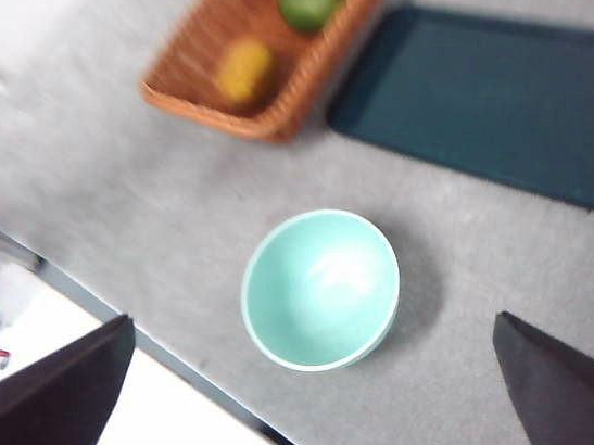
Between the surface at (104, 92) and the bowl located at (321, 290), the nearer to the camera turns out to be the bowl located at (321, 290).
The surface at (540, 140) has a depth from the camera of 387 millimetres.
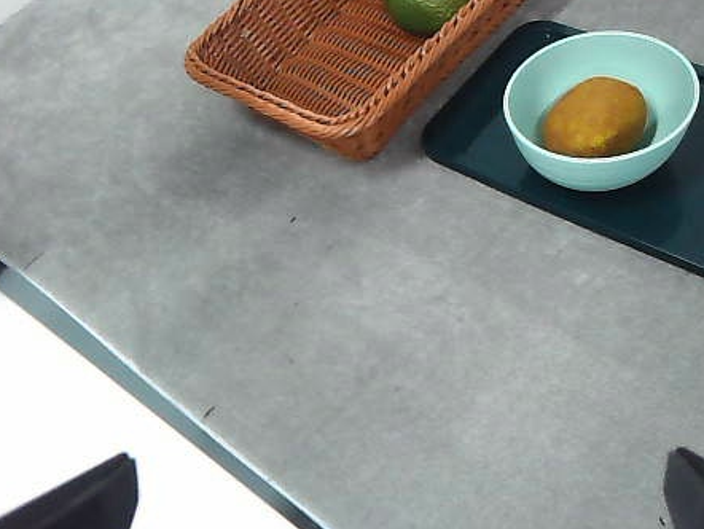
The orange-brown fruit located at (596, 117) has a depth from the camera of 453 millimetres.
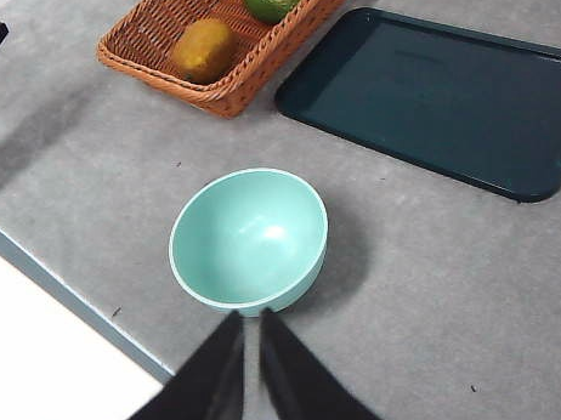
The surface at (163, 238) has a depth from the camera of 480 millimetres.
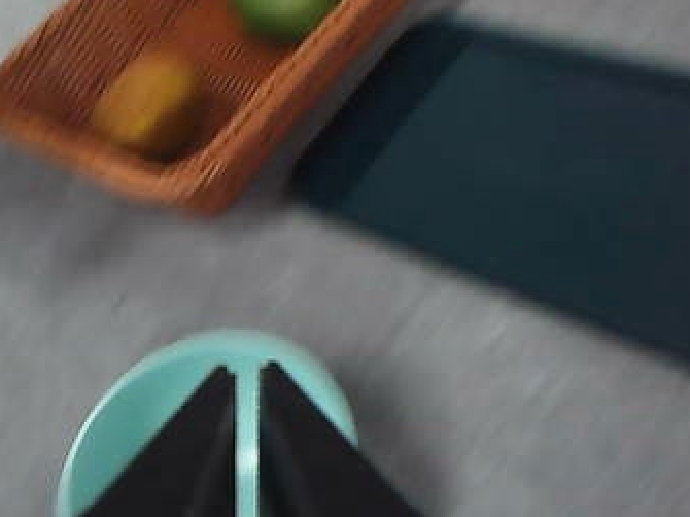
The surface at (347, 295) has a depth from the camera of 464 millimetres.
